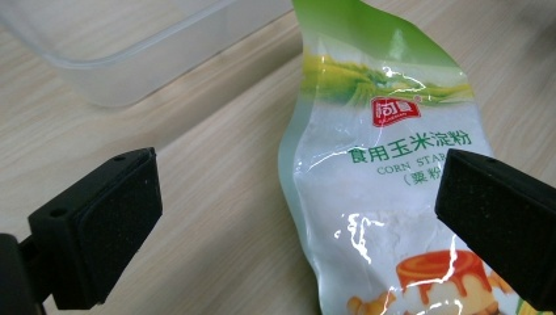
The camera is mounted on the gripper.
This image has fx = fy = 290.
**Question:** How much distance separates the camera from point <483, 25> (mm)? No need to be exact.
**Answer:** roughly 269 mm

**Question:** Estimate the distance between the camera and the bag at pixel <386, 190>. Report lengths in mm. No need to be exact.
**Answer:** roughly 146 mm

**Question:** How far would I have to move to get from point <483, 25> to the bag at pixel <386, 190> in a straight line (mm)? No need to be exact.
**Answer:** roughly 234 mm

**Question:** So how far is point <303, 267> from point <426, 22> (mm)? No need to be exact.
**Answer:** roughly 233 mm

